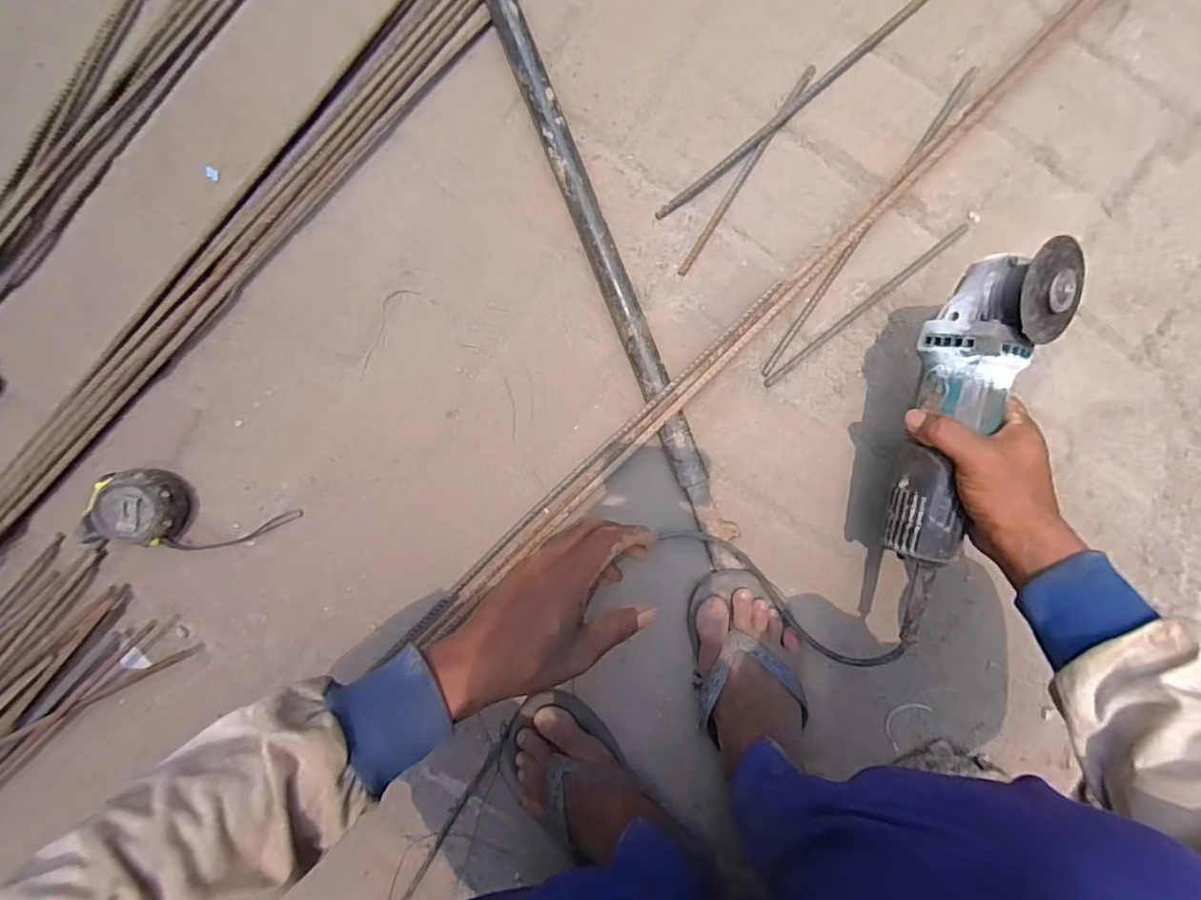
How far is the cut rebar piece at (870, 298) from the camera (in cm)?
55.3
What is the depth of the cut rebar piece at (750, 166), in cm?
54.5
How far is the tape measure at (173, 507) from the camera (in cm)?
55.2
